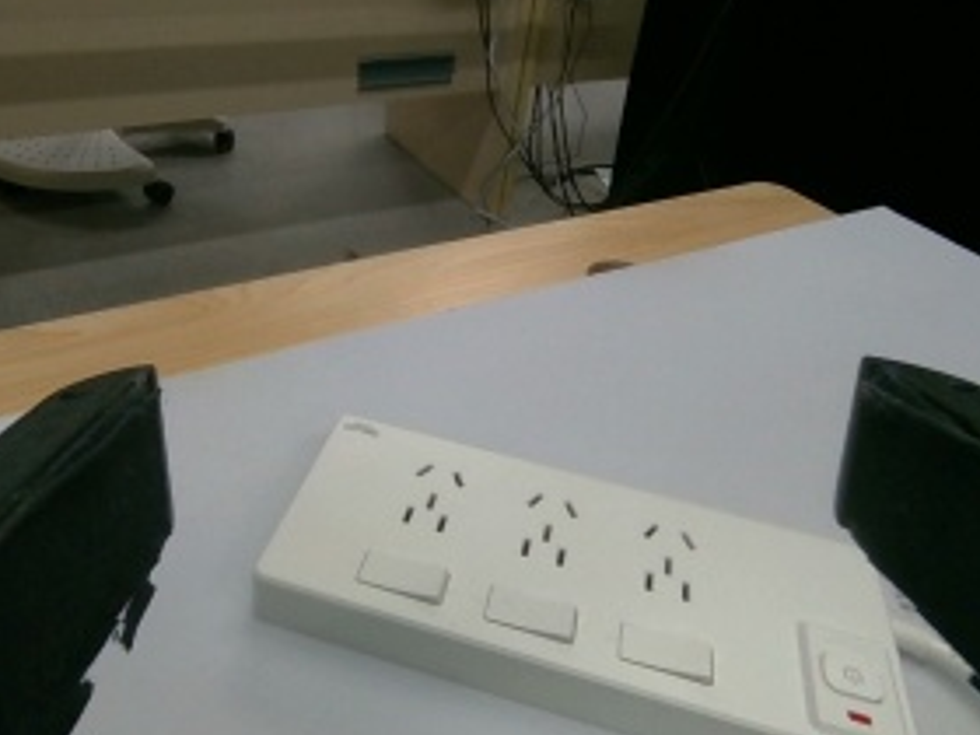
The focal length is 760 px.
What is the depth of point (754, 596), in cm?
26.4
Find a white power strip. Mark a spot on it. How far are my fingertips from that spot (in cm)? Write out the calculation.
Where the fingertips would meet: pixel (489, 400), depth ≈ 11.4 cm
White power strip: pixel (649, 614), depth ≈ 25.4 cm
Forward = object depth - fingertip depth = 25.4 - 11.4 = 14.0 cm
Right of the fingertips ≈ 6.6 cm
Down from the fingertips ≈ 8.1 cm
Straight-line distance = √(forward² + right² + down²) = √(14.0² + 6.6² + 8.1²) = 17.5 cm
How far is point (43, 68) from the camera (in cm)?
121.6
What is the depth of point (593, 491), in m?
0.296
